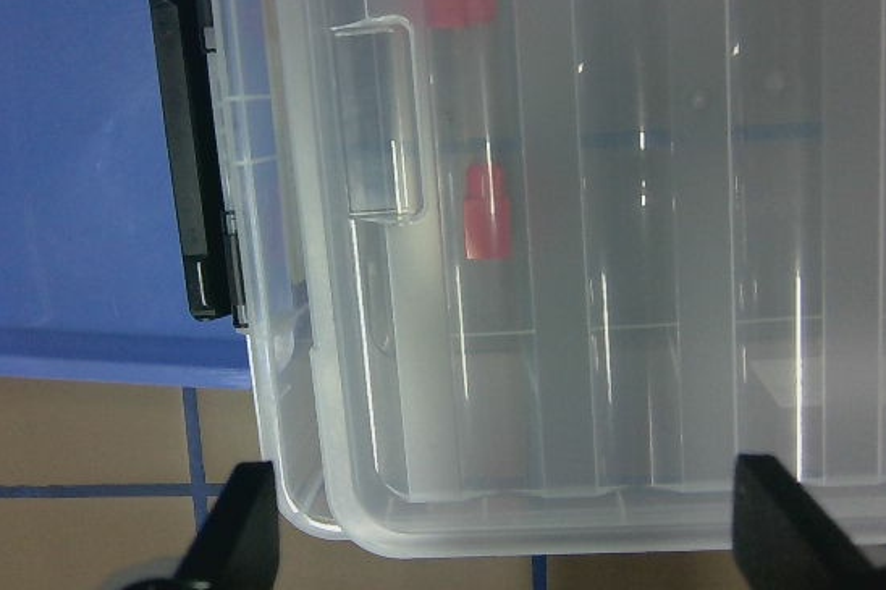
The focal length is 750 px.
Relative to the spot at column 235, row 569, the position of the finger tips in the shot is higher.
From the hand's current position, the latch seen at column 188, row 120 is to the left.
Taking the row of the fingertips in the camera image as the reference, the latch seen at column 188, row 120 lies above it.
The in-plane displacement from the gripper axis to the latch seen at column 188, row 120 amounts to 12.8 cm left and 7.5 cm up.
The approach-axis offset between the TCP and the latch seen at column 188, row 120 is 18.5 cm.
